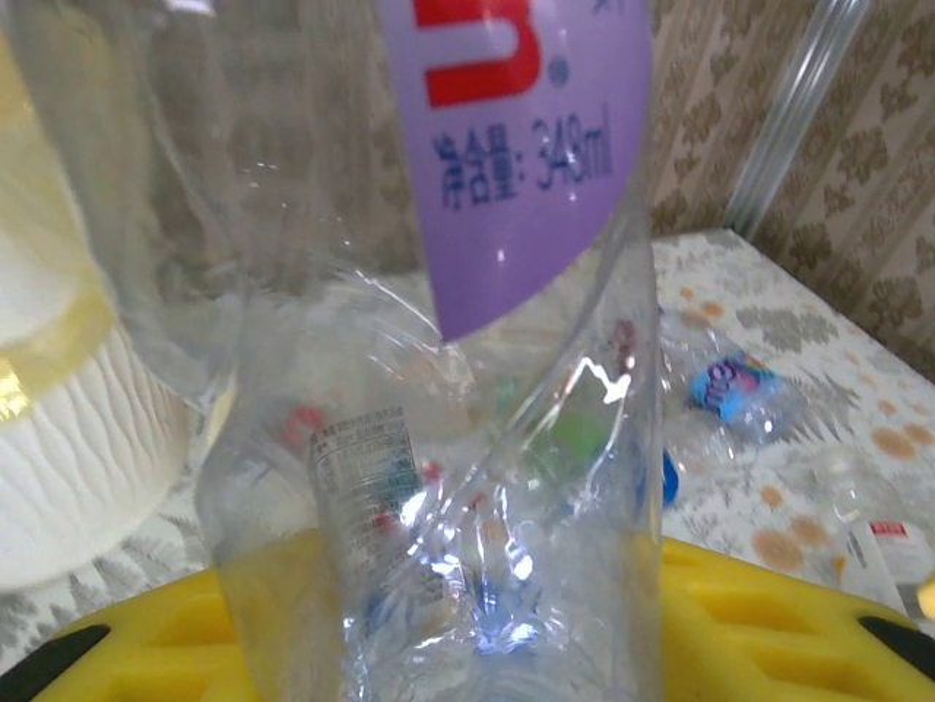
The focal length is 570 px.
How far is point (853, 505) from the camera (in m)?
0.508
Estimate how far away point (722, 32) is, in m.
0.685
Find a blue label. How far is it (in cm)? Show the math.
Pixel: (725, 386)
Edges: (716, 362), (746, 400)
Size in pixels = sqrt((746 - 716)^2 + (400 - 362)^2) = 48 px
True size: about 4.6 cm
Depth = focal length * true size / size in pixels = 570 * 4.6 / 48 = 54.6 cm
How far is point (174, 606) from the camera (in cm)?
7.0
